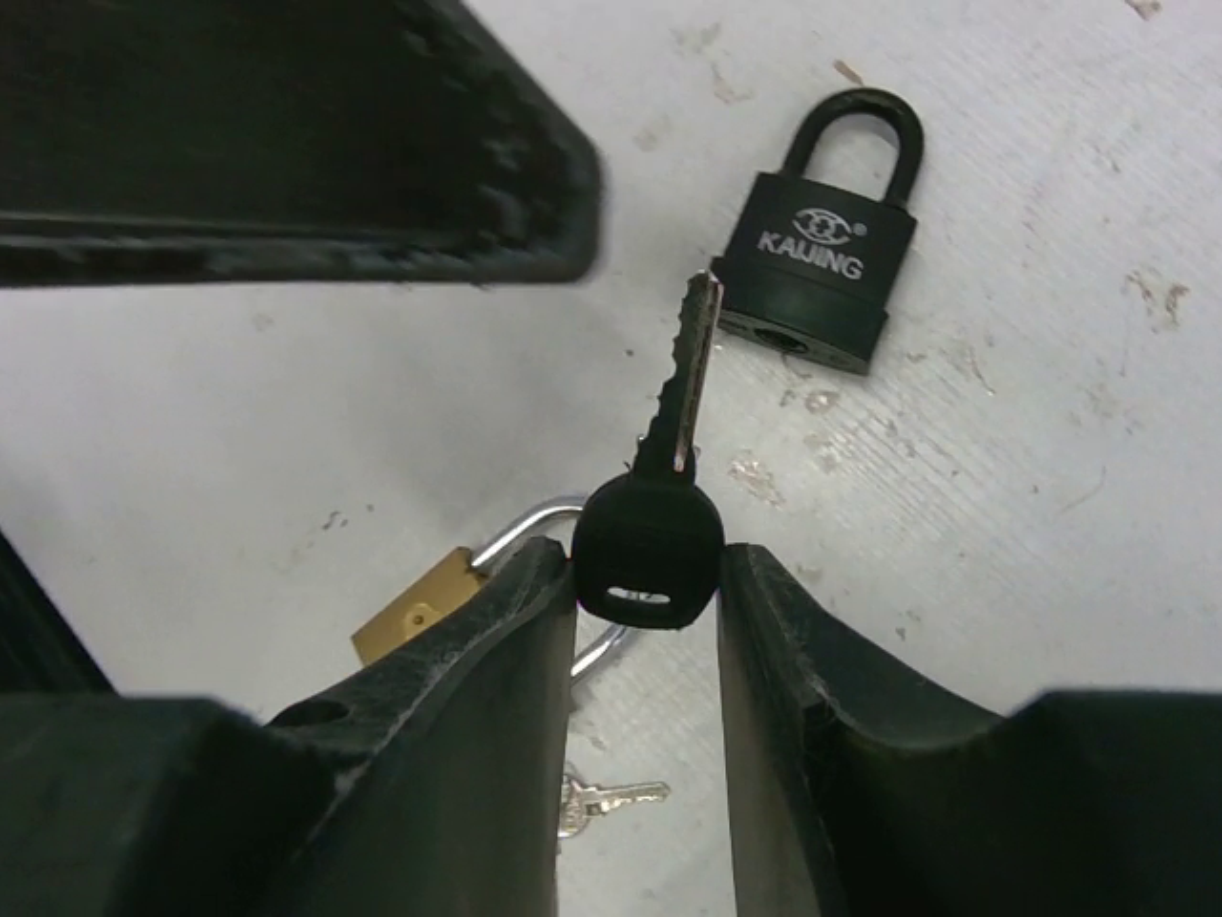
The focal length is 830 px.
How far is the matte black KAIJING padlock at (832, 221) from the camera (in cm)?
25.2
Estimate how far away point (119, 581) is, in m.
0.318
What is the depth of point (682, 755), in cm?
26.4
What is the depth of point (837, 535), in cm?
26.2
